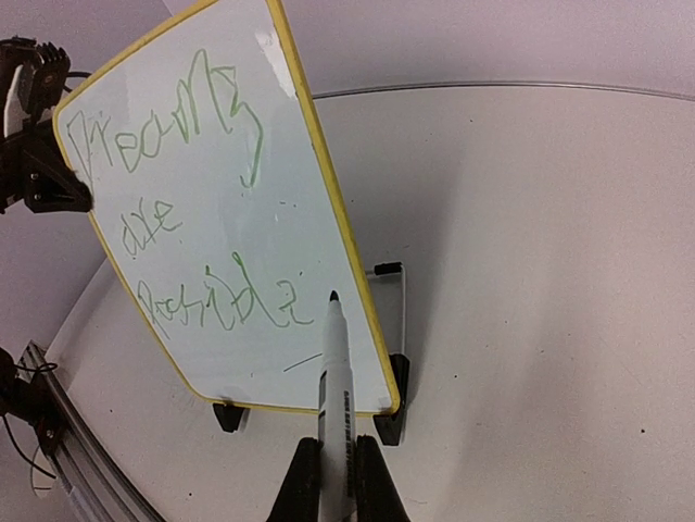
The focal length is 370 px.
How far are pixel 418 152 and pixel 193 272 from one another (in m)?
0.34

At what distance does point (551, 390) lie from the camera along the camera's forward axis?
24.7 cm

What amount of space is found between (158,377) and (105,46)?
68.5 centimetres

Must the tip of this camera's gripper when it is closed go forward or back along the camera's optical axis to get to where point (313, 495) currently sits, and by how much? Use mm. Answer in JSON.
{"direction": "back", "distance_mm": 24}

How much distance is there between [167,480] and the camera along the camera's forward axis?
1.062ft

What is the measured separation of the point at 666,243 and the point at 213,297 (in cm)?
40.4

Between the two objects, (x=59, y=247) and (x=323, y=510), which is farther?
(x=59, y=247)

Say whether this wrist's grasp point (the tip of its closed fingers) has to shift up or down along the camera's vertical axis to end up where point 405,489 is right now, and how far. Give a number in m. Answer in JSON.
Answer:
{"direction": "down", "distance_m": 0.122}

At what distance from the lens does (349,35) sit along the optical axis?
59.7cm

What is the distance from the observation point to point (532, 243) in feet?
1.08

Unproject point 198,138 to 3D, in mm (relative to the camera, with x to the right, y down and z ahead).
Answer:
(-80, -71, 195)

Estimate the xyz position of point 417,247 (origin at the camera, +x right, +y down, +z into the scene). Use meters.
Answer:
(0.081, -0.016, 0.383)

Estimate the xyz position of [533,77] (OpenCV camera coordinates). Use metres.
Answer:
(0.315, -0.300, 0.501)

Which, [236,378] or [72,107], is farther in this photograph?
[236,378]

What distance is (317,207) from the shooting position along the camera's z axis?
19.5cm

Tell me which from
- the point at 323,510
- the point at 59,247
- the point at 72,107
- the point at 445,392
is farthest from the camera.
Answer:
the point at 59,247

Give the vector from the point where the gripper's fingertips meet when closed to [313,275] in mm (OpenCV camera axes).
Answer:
(-18, -44, 125)

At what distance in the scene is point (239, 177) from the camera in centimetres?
20.0

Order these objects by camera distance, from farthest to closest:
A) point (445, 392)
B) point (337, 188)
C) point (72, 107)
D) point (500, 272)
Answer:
1. point (500, 272)
2. point (445, 392)
3. point (72, 107)
4. point (337, 188)

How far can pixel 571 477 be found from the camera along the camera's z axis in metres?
0.20

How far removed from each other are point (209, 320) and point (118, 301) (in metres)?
0.40

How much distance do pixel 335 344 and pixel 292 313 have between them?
0.416 ft

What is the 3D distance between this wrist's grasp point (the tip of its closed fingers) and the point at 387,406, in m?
0.18

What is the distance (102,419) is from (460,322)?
0.47 meters

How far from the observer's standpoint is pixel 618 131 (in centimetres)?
36.1

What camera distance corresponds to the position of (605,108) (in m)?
0.39

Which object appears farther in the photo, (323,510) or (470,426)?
(470,426)
